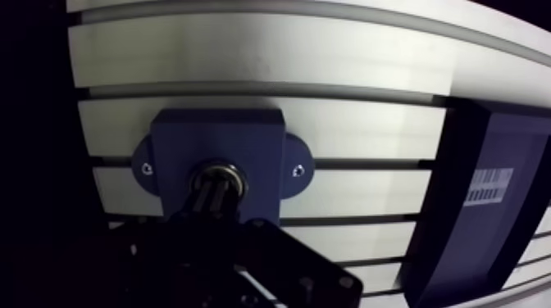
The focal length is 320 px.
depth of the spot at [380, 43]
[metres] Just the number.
0.173
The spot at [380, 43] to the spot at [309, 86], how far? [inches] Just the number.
2.1
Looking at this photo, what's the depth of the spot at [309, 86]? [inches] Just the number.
7.6
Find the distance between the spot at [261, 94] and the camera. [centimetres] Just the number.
18.9
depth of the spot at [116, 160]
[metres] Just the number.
0.207
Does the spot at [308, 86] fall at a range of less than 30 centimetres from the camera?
Yes
